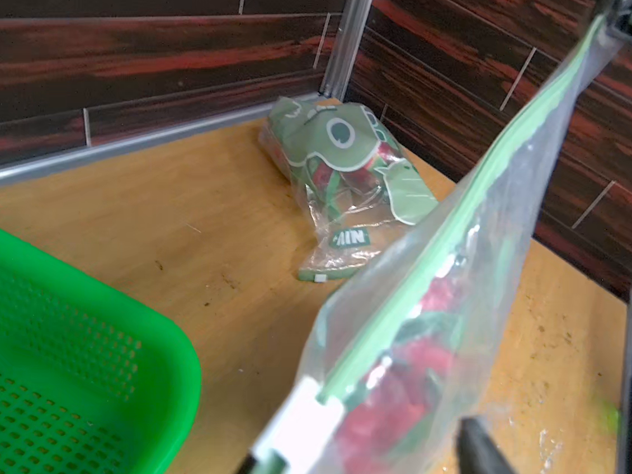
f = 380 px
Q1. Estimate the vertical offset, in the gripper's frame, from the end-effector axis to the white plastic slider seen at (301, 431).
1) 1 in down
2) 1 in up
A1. 2)

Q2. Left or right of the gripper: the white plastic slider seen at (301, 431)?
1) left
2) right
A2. 1)

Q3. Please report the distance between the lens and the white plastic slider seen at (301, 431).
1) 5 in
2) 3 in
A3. 2)

